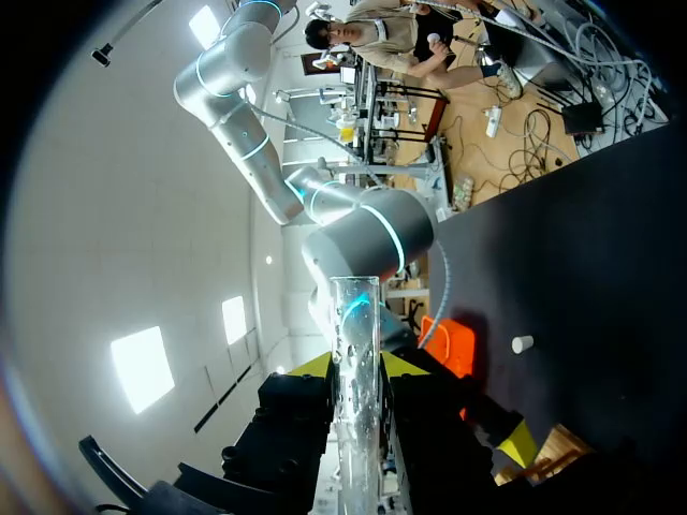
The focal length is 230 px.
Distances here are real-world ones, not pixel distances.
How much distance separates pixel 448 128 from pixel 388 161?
8.786 ft

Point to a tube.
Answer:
[355,322]

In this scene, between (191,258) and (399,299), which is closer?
(191,258)

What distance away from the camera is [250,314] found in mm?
3494

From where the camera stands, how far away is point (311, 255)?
242 millimetres

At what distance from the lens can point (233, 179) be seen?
2.89m

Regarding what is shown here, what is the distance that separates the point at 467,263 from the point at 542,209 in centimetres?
22.7

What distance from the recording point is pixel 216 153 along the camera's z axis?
7.551 feet

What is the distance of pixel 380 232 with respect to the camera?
23.1cm

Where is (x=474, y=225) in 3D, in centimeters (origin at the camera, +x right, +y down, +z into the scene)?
(22.7, -8.2, 38.6)

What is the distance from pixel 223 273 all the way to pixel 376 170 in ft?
7.58

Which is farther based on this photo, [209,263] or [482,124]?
[209,263]

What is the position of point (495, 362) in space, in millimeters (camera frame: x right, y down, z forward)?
(238, 159, 311)

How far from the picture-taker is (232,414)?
7.403ft

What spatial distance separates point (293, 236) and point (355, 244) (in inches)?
207.93

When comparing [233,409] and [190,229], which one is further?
[233,409]

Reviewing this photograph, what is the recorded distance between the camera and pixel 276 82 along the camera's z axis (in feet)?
12.46

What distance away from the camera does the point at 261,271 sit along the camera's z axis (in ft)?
12.77
